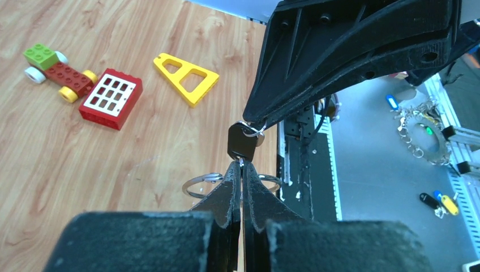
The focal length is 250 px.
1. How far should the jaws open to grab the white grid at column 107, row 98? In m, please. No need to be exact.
That'd be about 0.06 m.
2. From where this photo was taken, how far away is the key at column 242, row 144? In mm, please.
174 mm.
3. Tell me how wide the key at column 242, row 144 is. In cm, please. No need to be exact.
I'd estimate 2 cm.
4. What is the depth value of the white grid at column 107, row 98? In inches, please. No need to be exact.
16 in from the camera.
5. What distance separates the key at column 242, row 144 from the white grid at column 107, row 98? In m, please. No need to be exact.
Around 0.33 m, point to point.
